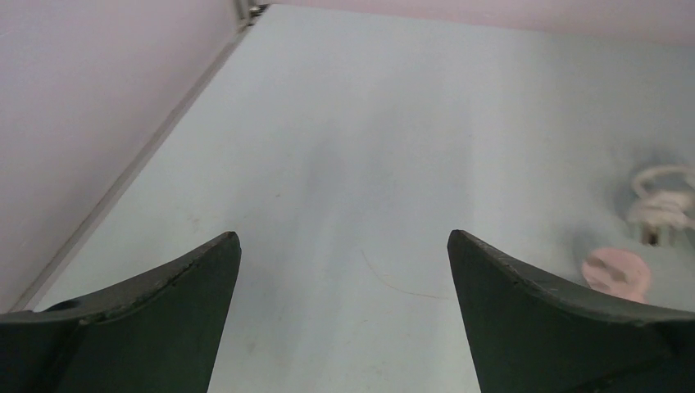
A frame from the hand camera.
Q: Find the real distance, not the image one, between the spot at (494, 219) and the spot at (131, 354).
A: 0.281 metres
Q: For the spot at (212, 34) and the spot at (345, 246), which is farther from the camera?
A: the spot at (212, 34)
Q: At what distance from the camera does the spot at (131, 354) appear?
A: 0.075 metres
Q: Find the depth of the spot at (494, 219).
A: 0.299 metres
